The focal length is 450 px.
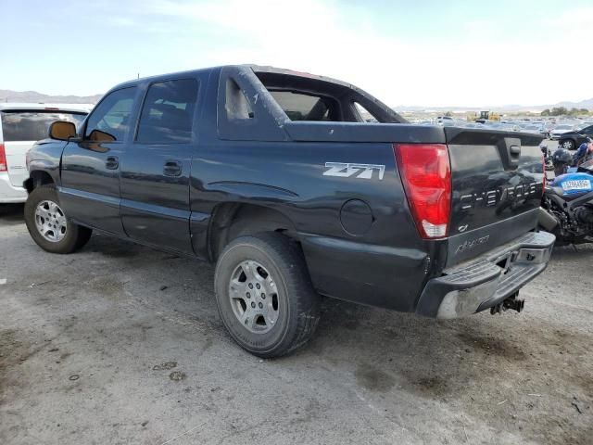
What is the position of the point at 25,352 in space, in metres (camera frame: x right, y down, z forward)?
(-1.82, 0.87, 3.01)

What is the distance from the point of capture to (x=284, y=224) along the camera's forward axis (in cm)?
285

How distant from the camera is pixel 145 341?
3182 mm

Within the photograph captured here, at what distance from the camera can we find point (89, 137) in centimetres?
430

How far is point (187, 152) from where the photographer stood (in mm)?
3246

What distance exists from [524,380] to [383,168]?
1.65m

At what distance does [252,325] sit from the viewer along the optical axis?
300 cm

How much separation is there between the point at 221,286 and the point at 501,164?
77.2 inches

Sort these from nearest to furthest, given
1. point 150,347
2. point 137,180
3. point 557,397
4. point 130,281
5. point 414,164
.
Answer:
point 414,164 < point 557,397 < point 150,347 < point 137,180 < point 130,281

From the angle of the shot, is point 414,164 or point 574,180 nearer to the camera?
point 414,164

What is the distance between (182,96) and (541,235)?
292 cm

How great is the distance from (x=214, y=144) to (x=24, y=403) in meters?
1.91

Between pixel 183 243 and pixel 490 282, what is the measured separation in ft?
7.10

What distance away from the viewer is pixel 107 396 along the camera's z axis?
8.33 ft

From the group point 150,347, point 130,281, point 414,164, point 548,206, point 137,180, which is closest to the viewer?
point 414,164

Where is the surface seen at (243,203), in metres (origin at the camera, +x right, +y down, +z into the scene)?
(-0.35, -0.13, 2.96)

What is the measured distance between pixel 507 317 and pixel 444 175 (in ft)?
6.67

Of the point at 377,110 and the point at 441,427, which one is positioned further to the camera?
the point at 377,110

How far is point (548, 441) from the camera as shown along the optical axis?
222 cm

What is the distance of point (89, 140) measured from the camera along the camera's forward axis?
169 inches

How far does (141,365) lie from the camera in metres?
2.86

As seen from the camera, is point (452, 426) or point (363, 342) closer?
point (452, 426)

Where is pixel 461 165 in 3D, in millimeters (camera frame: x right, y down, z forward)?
(861, -297, 2332)
